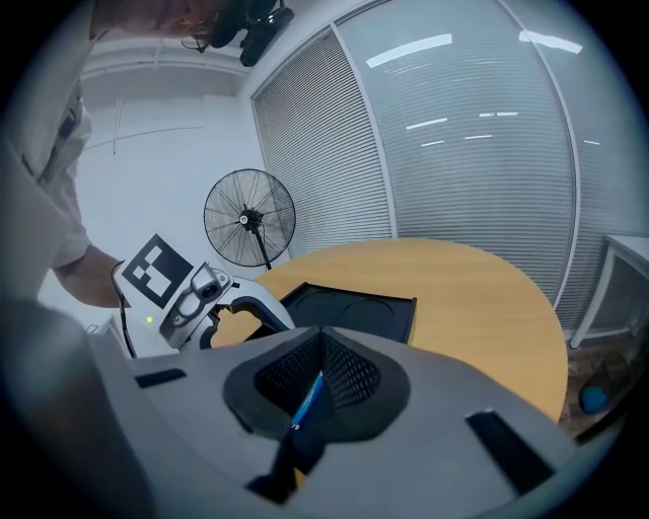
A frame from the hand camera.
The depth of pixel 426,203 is 0.70 meters.
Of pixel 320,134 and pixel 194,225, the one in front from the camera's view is pixel 320,134.
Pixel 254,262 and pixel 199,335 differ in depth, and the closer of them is pixel 199,335.
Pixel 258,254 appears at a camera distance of 1.21 meters.
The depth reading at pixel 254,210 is 1.11 meters.
